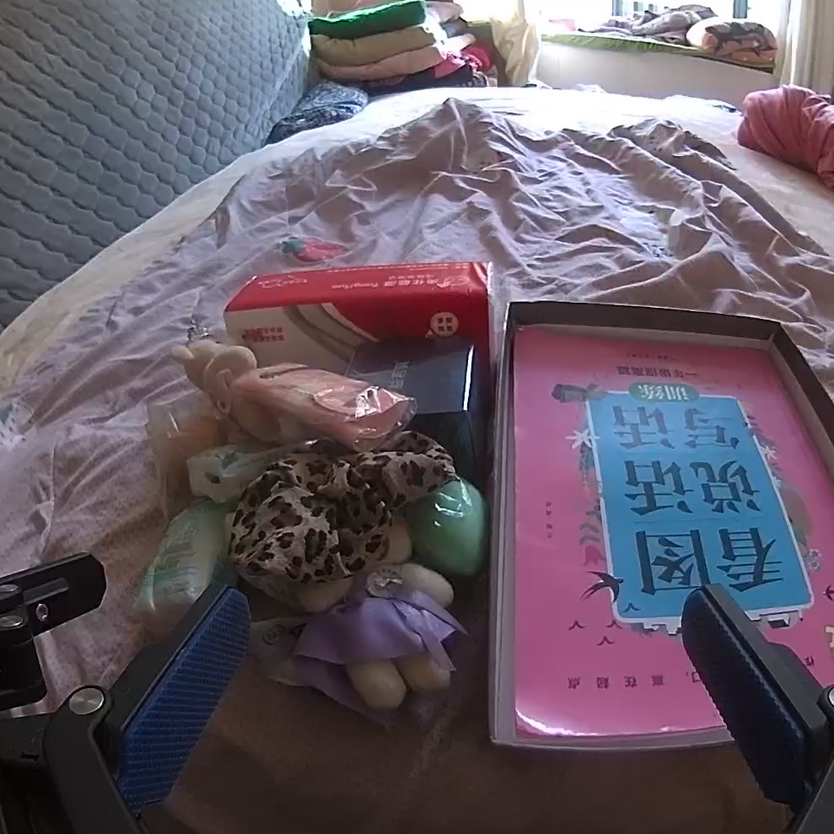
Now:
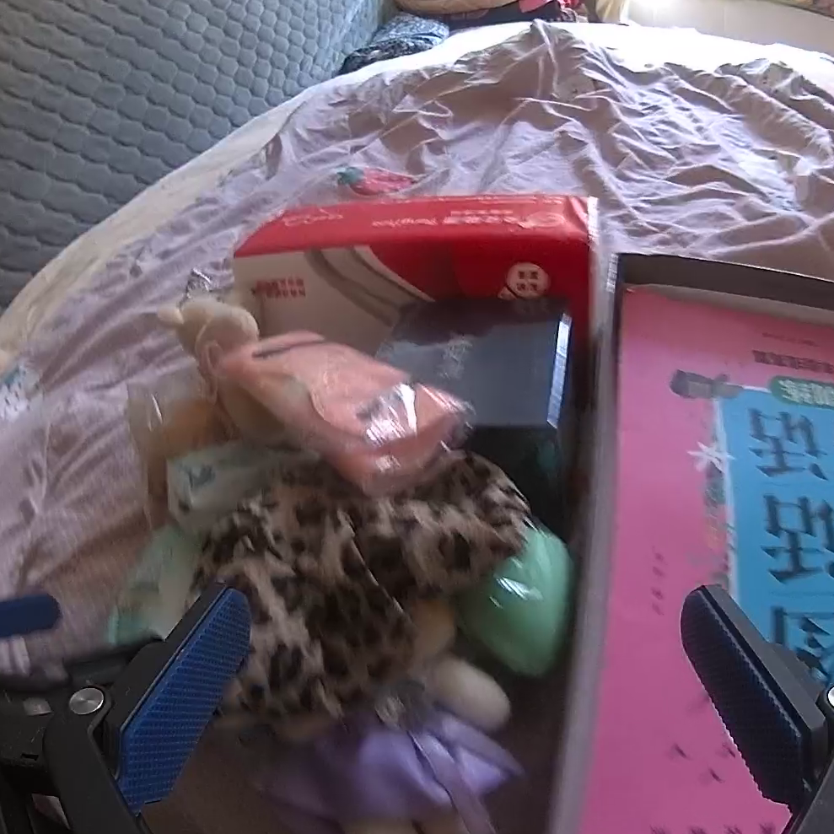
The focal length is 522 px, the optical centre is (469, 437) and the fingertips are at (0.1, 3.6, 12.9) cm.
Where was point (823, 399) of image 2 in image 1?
[673, 395]
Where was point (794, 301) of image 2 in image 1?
[652, 327]
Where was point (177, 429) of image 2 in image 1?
[191, 437]
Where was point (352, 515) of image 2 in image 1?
[347, 461]
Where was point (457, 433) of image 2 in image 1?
[406, 415]
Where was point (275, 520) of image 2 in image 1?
[295, 470]
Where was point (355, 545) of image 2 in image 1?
[355, 470]
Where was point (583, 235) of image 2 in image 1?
[483, 291]
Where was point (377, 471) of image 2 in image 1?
[361, 436]
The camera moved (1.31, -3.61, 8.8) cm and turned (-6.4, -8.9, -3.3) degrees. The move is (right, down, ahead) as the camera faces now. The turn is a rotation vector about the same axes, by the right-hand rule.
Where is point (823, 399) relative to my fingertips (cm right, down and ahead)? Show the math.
Same point in image 1: (673, 395)
Lens distortion: too large to triangulate
Estimated depth ≈ 22.1 cm
Right of the camera ≈ 18.0 cm
Down from the camera ≈ -1.9 cm
From the fingertips = (right, down, depth) - fingertips = (18.0, -1.9, 22.1) - (0.1, 3.6, 12.9) = (17.9, -5.5, 9.2) cm
Between the fingers? no
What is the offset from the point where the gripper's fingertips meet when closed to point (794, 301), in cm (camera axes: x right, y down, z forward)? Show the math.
Same point in image 1: (652, 327)
Lens distortion: too large to triangulate
Estimated depth ≈ 25.2 cm
Right of the camera ≈ 18.8 cm
Down from the camera ≈ -7.9 cm
From the fingertips = (right, down, depth) - fingertips = (18.8, -7.9, 25.2) - (0.1, 3.6, 12.9) = (18.7, -11.5, 12.3) cm
Between the fingers? no
